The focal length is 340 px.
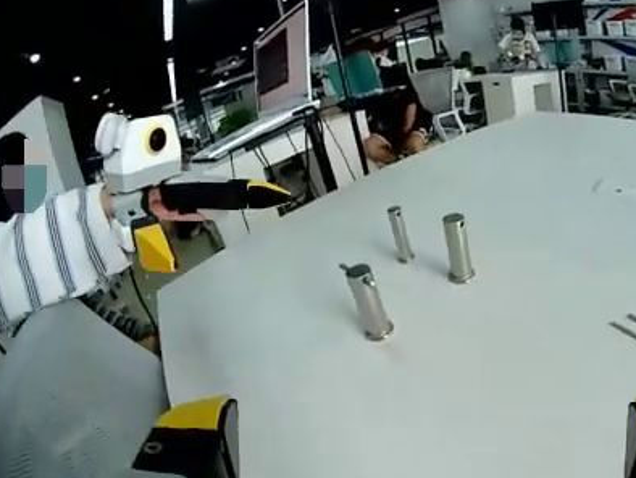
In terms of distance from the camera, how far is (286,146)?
6.573 feet

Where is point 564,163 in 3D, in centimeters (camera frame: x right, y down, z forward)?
(41.4, -13.9, 47.0)

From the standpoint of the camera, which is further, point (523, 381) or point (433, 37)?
point (433, 37)

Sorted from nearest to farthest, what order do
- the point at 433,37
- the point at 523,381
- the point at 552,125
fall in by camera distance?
the point at 523,381, the point at 552,125, the point at 433,37

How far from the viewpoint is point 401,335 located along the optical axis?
0.882ft

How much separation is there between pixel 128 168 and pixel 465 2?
664.4 centimetres

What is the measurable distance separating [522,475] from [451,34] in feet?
22.307

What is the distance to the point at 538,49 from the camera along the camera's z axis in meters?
3.369

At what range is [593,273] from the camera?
0.233 m

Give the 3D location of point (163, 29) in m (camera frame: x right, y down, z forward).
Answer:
(-2.423, -2.869, 3.853)

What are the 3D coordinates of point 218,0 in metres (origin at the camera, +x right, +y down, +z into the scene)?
(-1.649, -3.232, 3.809)

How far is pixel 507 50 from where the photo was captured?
12.342 ft

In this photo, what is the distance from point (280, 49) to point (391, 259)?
0.655 m

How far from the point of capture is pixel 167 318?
45.0 cm

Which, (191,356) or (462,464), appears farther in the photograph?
(191,356)

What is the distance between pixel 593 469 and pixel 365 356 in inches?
7.43

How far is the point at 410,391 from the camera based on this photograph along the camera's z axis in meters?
0.215

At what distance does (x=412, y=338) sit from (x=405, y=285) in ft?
0.255

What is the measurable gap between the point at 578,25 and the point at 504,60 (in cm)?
148.2

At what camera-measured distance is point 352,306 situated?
13.02 inches

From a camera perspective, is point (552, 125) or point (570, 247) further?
point (552, 125)

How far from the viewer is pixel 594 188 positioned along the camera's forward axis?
364 mm

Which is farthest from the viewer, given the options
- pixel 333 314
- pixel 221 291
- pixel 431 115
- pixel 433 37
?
pixel 433 37
